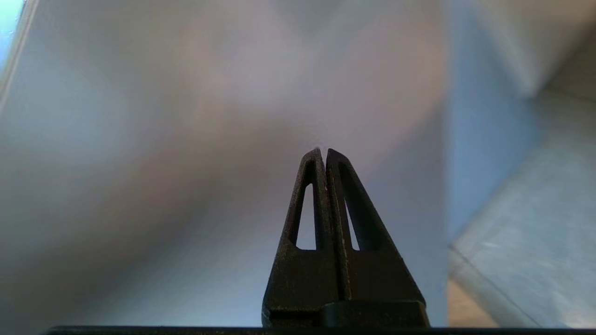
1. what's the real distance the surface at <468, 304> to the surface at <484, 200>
About 36.6 cm
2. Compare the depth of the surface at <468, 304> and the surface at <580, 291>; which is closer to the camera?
The surface at <580, 291>
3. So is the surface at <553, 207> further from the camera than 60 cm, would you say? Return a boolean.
True
